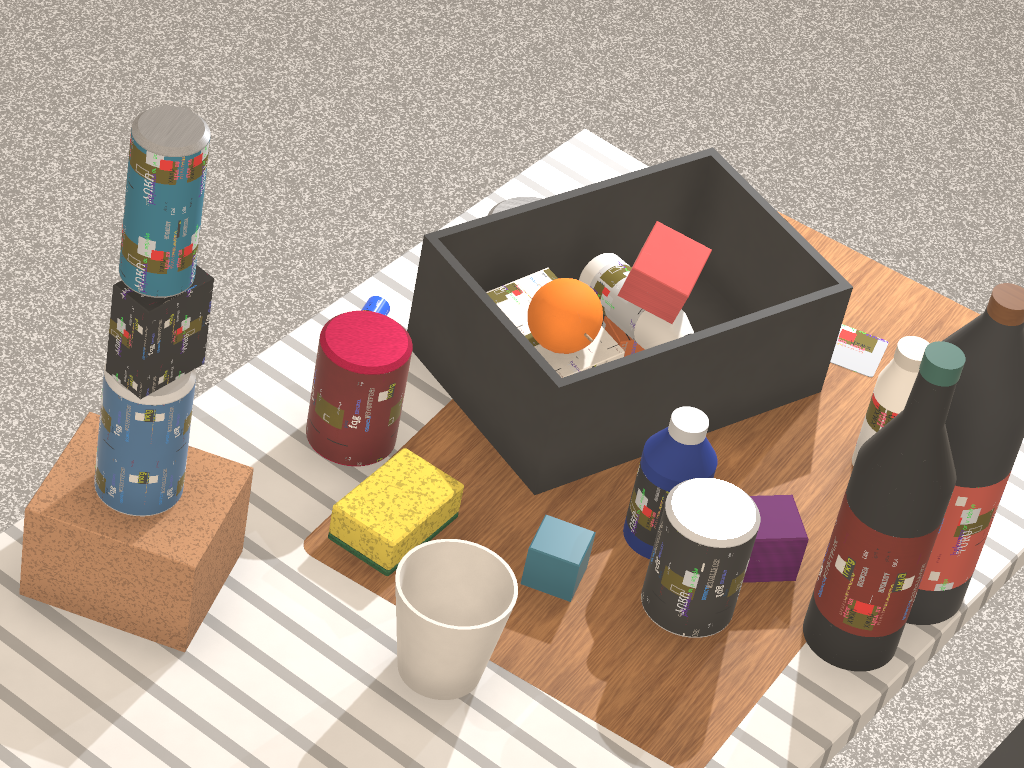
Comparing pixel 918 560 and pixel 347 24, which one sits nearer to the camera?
pixel 918 560

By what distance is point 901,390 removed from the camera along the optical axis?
2.44 meters

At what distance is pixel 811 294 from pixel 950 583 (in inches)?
10.95

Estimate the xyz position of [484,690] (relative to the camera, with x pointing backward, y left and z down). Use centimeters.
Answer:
(-226.8, 2.1, 23.2)

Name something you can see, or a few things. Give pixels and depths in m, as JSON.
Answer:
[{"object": "block", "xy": [664, 272], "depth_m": 2.456}, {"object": "can", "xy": [700, 557], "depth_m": 2.277}]

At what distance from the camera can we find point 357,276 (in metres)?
4.01

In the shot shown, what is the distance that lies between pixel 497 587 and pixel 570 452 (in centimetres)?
20.6

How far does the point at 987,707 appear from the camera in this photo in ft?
11.84

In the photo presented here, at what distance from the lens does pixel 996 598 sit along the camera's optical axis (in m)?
3.75

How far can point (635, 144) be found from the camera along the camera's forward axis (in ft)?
14.17

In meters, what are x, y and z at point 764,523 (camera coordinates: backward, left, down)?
(-2.376, -0.200, 0.110)

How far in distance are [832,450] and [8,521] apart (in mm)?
1375

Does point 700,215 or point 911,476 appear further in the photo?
point 700,215

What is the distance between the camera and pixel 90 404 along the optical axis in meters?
3.75

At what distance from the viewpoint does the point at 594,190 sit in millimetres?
2540

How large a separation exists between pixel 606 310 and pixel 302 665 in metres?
0.46

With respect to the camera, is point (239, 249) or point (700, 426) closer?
point (700, 426)

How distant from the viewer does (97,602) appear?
2.24 m
